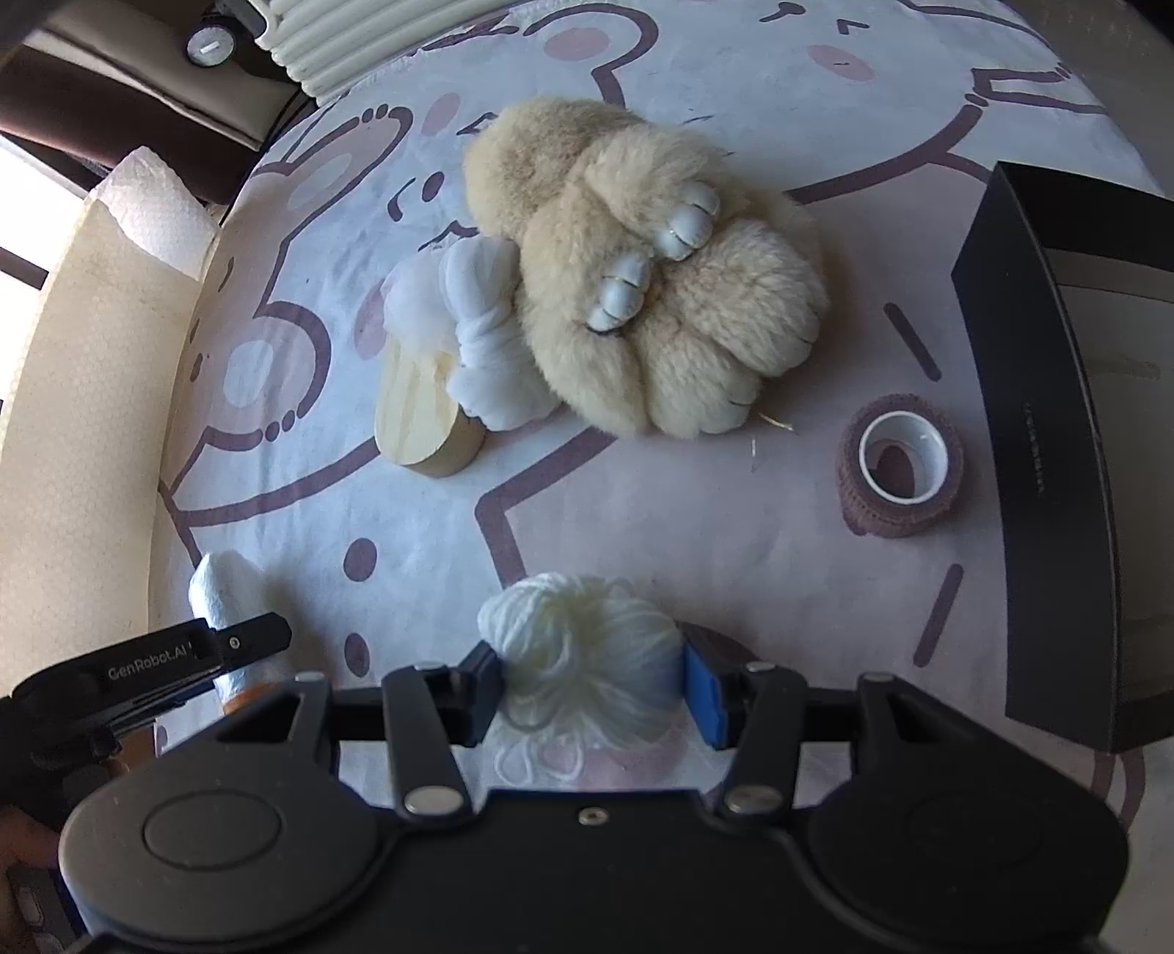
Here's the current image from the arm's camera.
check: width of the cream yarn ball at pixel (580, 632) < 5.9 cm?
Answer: yes
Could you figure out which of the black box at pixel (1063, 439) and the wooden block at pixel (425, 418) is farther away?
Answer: the wooden block
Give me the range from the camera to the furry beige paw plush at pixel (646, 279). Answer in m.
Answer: 0.158 m
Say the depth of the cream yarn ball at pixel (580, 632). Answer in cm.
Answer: 12.7 cm
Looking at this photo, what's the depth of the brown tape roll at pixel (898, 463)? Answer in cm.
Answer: 17.3 cm
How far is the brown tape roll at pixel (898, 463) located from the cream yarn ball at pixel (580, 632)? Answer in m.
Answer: 0.128 m
